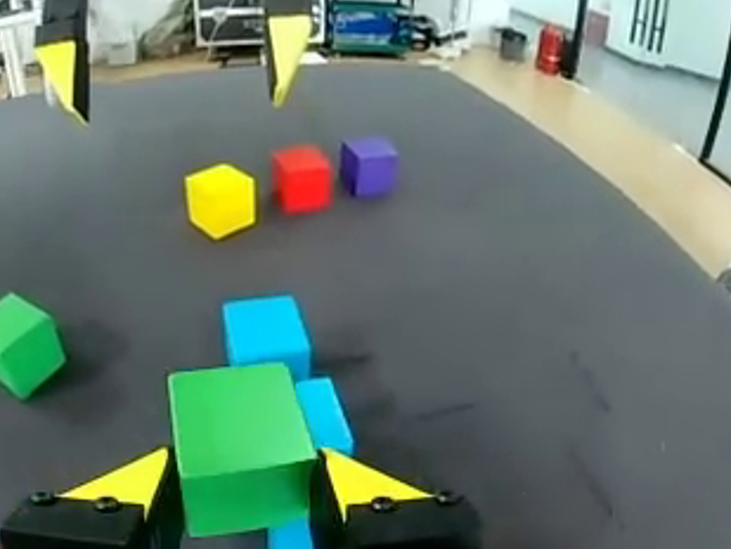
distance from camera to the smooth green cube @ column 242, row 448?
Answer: 92 mm
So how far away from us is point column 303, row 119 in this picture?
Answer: 444 mm
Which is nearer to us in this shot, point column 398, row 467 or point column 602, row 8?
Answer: point column 398, row 467
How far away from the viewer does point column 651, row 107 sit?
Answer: 3402 mm
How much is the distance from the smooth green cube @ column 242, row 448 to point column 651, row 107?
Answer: 4296 mm
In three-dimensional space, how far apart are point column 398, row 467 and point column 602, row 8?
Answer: 4637 mm
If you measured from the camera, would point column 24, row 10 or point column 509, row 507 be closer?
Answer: point column 509, row 507
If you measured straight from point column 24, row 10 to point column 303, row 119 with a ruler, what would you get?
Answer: 2153 mm
